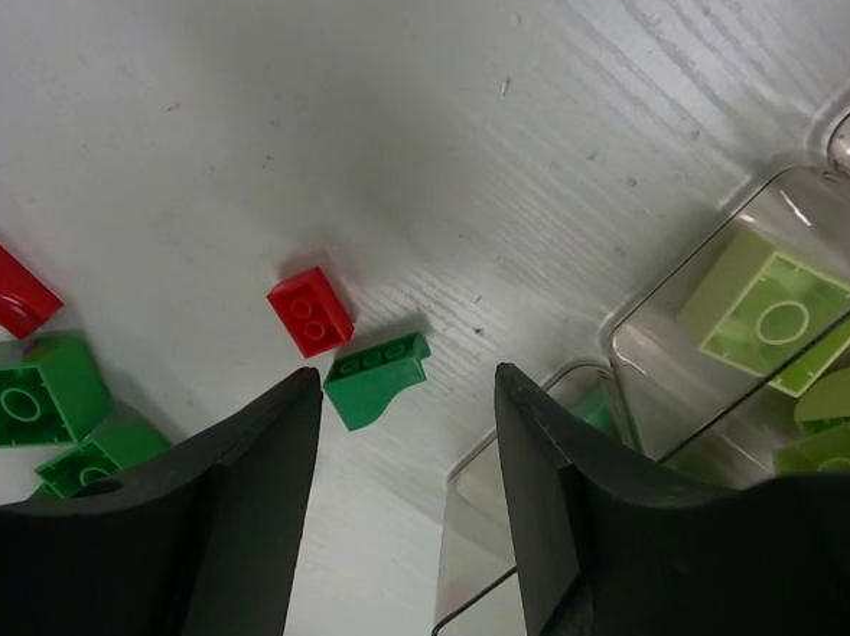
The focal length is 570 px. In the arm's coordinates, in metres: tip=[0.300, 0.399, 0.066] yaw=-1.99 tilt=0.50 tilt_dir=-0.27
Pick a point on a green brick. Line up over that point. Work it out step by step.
Green brick: pixel (38, 392)
Spot straight below the gripper: (419, 323)
Gap right in the picture ≈ -0.123 m
Gap up in the picture ≈ -0.020 m
Picture right, in the arm's axes = (cos(yaw), sin(yaw)) = (cos(-1.99), sin(-1.99)) = (-0.407, -0.913)
Picture up, in the arm's axes = (-sin(yaw), cos(yaw)) = (0.913, -0.407)
Move = gap right · picture right + gap up · picture up = -0.123 · (-0.407, -0.913) + (-0.020) · (0.913, -0.407) = (0.032, 0.120) m
Goal = tip + move = (0.300, 0.399) + (0.032, 0.120) = (0.332, 0.519) m
Distance to move = √(0.032² + 0.120²) = 0.124 m
Lined up before moving (within 0.02 m)? 0.124 ≥ 0.02, so no
